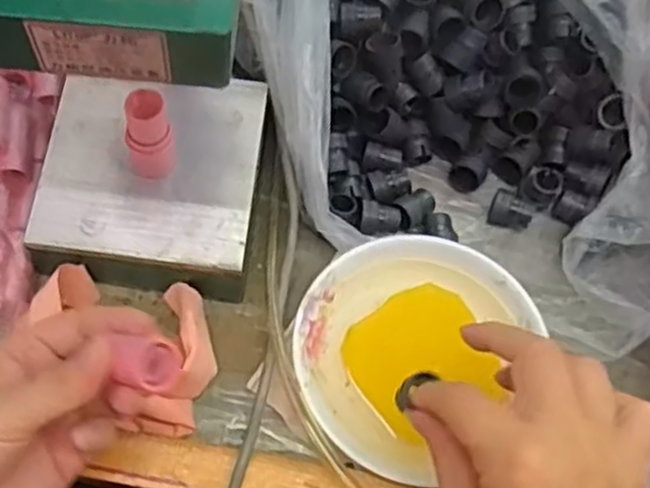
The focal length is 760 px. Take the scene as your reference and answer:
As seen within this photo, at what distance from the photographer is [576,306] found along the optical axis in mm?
465

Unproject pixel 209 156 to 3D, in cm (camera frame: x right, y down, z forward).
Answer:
(-6.6, -4.9, 42.5)

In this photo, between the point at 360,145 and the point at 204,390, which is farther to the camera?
the point at 360,145

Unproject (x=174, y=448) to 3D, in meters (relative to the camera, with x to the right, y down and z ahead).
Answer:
(-0.079, 0.107, 0.389)

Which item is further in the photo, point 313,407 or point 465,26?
point 465,26

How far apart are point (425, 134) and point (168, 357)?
249mm

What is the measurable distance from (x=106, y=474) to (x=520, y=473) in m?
0.200

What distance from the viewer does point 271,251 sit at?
442mm

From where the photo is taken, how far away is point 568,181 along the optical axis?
1.618 ft

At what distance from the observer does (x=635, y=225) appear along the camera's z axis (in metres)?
0.455

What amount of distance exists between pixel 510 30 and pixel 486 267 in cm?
14.5

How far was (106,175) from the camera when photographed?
418mm

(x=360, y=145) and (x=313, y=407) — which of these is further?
(x=360, y=145)

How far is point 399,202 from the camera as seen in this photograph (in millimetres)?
467

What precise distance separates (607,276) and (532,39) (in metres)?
0.148

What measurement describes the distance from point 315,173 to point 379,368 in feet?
0.373

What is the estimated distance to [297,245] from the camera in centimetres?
46.7

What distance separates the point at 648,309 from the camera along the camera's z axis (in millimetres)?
457

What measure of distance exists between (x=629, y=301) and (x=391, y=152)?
0.515 feet

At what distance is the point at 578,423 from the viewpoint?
322 millimetres

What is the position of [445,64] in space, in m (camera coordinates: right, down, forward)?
(0.069, -0.107, 0.473)
